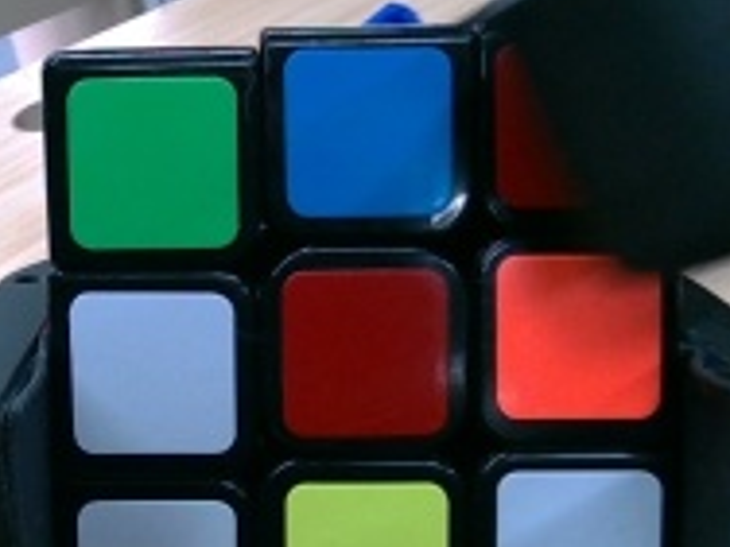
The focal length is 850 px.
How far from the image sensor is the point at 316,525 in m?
0.083

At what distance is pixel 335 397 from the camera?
0.083 metres

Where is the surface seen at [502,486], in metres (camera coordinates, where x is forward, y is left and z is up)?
(0.084, -0.013, -0.021)

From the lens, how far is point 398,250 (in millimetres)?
82

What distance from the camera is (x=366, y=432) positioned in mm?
84

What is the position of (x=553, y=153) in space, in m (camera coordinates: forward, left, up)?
(0.082, -0.017, 0.011)

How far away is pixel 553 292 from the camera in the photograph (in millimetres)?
83

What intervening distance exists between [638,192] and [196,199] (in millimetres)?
45

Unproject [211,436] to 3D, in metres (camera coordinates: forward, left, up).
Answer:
(0.082, 0.015, -0.016)

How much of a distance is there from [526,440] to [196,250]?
0.037 m

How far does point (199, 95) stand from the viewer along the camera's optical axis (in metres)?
0.078

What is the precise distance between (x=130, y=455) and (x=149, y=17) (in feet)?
1.821

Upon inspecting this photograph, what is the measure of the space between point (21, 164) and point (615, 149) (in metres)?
0.379

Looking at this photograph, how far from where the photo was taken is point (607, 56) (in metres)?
0.089

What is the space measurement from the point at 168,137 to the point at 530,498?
0.161 ft

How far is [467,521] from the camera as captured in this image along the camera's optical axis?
8.4 cm

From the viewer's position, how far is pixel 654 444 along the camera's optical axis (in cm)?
8.5
